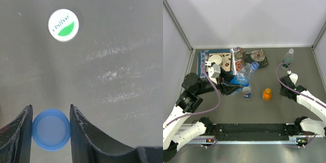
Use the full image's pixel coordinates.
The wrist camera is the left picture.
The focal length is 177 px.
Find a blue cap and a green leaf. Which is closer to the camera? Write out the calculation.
Blue cap: at (51, 129), depth ≈ 13.9 cm
Green leaf: at (67, 29), depth ≈ 18.6 cm
Depths: 13.9 < 18.6
Closer to the camera: blue cap
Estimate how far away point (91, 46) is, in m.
0.196
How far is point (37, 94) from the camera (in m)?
0.212
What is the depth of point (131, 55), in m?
0.196
